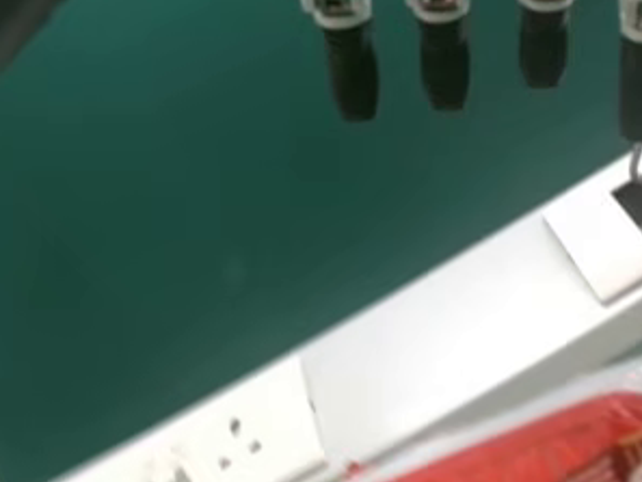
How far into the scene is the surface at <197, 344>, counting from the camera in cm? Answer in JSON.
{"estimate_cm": 57.4}
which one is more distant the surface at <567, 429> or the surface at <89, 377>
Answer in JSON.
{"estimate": "surface at <89, 377>"}
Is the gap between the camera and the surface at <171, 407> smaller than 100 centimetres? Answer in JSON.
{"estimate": true}
